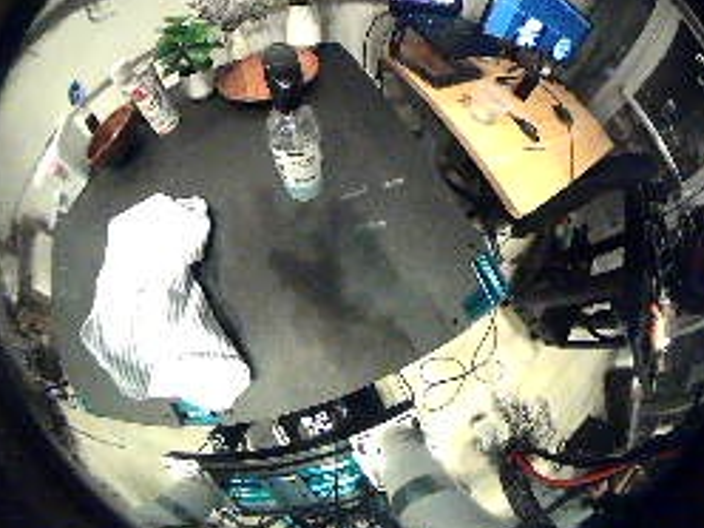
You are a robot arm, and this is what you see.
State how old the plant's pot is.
Can't tell from the photo.

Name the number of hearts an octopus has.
Three hearts

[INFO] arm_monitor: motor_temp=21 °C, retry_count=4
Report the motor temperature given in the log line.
The motor temperature in the log is 21 °C.

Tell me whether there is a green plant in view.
Yes, a green leafy plant is in view.

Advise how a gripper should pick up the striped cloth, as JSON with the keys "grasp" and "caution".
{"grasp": "pinch a raised fold and lift slowly", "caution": "avoid dragging it into nearby objects"}

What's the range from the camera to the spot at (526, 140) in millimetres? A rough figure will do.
422

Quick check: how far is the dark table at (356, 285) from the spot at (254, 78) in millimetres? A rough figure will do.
525

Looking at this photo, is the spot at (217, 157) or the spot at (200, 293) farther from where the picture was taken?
spot at (217, 157)

